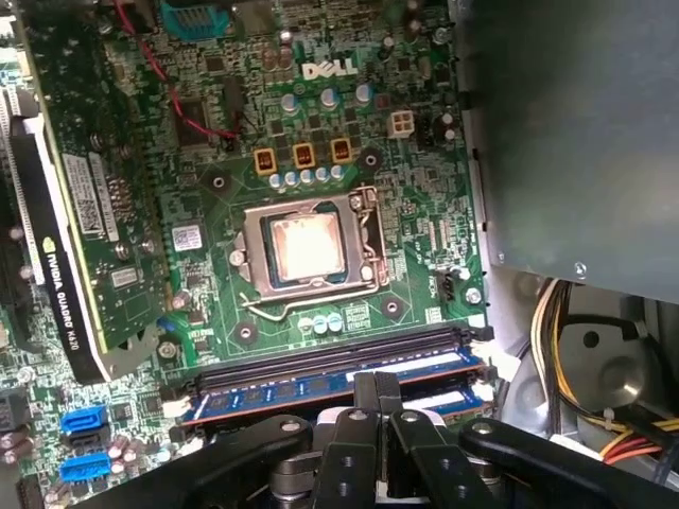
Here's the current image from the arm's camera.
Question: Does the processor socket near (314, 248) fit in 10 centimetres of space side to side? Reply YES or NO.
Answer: YES

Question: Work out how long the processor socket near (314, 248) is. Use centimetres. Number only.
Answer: 7.6

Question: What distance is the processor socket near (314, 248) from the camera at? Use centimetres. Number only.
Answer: 20.6

